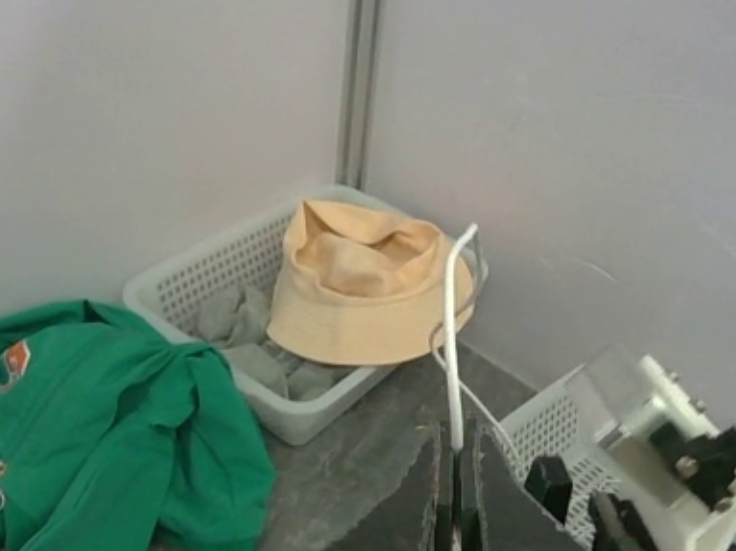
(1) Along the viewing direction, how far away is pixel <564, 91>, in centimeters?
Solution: 77 cm.
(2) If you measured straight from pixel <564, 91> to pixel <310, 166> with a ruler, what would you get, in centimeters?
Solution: 34 cm.
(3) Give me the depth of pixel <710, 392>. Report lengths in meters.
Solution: 0.77 m.
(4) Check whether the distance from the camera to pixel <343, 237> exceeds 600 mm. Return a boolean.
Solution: True
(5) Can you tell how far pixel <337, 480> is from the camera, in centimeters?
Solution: 76 cm.
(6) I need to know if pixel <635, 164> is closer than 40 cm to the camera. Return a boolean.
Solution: False
